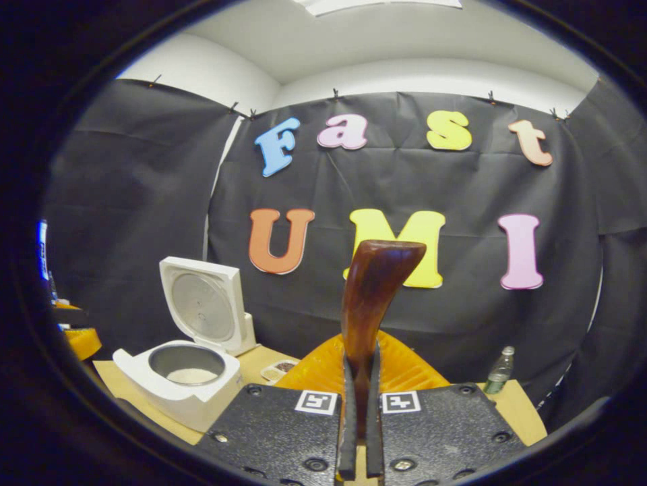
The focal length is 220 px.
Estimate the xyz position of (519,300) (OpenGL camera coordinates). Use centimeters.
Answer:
(66.5, -22.7, -49.1)

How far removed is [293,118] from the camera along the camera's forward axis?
101.8 cm

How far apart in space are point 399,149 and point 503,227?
1.809ft

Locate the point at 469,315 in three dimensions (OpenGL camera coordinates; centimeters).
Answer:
(47.8, -28.0, -56.9)

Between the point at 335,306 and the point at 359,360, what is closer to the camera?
the point at 359,360

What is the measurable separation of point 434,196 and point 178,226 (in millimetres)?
1169

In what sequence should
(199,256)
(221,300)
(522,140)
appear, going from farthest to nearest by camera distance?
(199,256)
(522,140)
(221,300)

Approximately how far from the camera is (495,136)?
62.6 cm

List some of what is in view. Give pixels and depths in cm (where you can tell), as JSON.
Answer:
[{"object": "plastic bottle", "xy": [500, 371], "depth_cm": 30.0}, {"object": "rice cooker", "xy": [180, 381]}, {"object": "wooden spoon", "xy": [374, 291], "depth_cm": 8.8}]

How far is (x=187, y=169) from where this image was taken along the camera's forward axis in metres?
0.945

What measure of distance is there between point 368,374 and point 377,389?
0.089ft

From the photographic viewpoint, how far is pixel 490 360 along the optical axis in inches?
19.50

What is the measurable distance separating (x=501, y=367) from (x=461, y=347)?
26.0 cm

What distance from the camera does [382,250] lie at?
0.272ft

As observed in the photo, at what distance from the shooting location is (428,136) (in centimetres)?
75.7

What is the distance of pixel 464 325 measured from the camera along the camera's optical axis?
569 millimetres

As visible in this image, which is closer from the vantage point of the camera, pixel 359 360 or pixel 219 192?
pixel 359 360

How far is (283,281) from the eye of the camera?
861 millimetres
